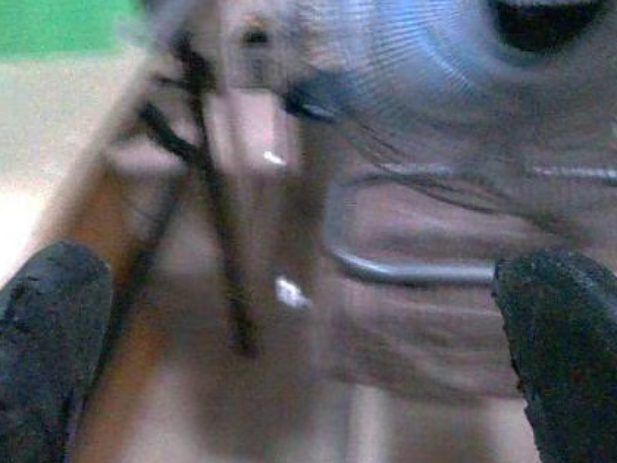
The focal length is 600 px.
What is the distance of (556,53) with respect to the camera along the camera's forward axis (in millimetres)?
488

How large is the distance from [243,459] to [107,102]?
0.682 m

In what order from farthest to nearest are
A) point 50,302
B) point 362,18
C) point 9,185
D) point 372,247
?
1. point 372,247
2. point 362,18
3. point 9,185
4. point 50,302

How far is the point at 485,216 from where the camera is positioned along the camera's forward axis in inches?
28.27

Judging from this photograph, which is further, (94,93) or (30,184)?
(94,93)

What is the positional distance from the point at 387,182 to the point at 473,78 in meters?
0.281

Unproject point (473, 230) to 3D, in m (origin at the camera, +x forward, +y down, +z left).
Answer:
(0.700, -0.001, -0.188)

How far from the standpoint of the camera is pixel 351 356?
634mm

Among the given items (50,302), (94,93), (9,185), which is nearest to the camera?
(50,302)

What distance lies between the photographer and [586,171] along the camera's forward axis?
670 mm

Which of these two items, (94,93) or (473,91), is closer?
(94,93)

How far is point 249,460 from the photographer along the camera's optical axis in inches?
36.18

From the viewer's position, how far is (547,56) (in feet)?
1.609

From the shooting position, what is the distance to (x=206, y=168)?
0.865 m

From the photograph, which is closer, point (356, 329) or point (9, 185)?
point (9, 185)

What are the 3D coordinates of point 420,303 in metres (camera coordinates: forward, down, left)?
(0.617, 0.073, -0.113)

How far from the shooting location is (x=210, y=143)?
2.786 ft

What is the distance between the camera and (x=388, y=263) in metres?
0.659

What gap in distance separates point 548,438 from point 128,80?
406 mm

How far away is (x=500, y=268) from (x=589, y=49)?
45.1 centimetres

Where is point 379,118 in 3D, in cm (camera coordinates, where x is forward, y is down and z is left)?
(59.2, -11.0, -6.9)

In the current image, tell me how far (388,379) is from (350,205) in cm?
22.8
